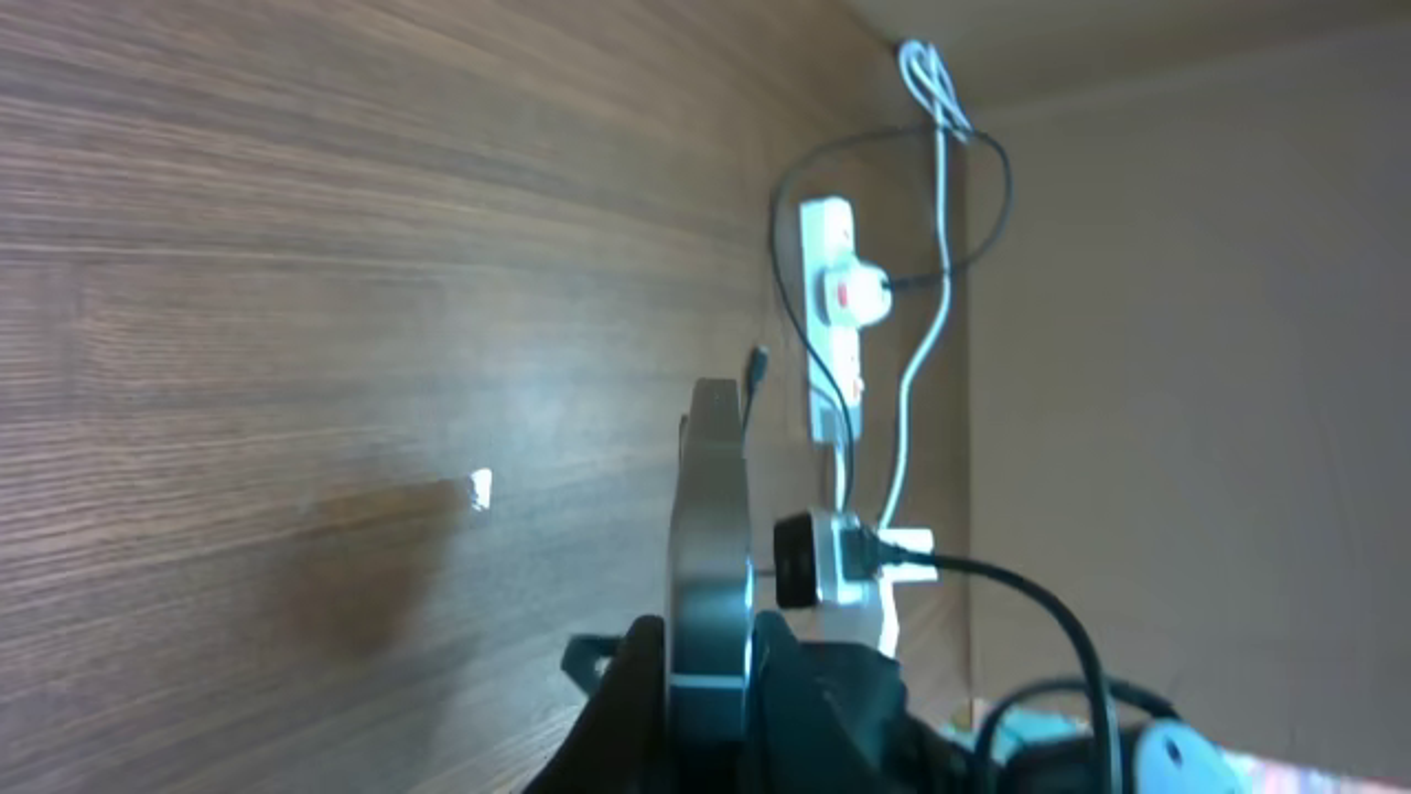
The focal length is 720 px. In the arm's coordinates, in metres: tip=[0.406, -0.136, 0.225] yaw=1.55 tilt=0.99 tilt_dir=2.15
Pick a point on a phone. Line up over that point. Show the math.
Phone: at (711, 519)
Going straight down, the gripper lands at: (156, 507)
Offset right in the image ≈ -0.014 m (measured parallel to the ground, though from here the point appears right of the landing spot)
Offset up in the image ≈ 0.021 m
Image right, in the arm's axes = (cos(yaw), sin(yaw)) = (cos(1.55), sin(1.55)) = (0.021, 1.000)
Image up, in the arm's axes = (-sin(yaw), cos(yaw)) = (-1.000, 0.021)
Move = offset right × image right + offset up × image up = -0.014 × (0.021, 1.000) + 0.021 × (-1.000, 0.021) = (-0.021, -0.014) m
New position = tip + move = (0.406, -0.136) + (-0.021, -0.014) = (0.385, -0.150) m
Length of the move = √((-0.021)² + (-0.014)²) = 0.025 m
Lined up before the move (within 0.02 m)? 0.025 ≥ 0.02, so no
